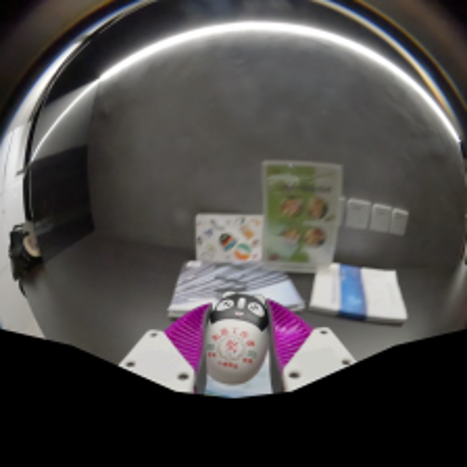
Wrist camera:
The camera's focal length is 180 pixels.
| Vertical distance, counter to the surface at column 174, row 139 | 40.6 centimeters. |
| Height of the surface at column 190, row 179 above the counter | 25.9 centimeters. |
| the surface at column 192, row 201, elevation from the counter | 18.3 centimeters. |
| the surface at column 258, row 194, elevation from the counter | 21.8 centimeters. |
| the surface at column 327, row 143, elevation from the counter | 40.0 centimeters. |
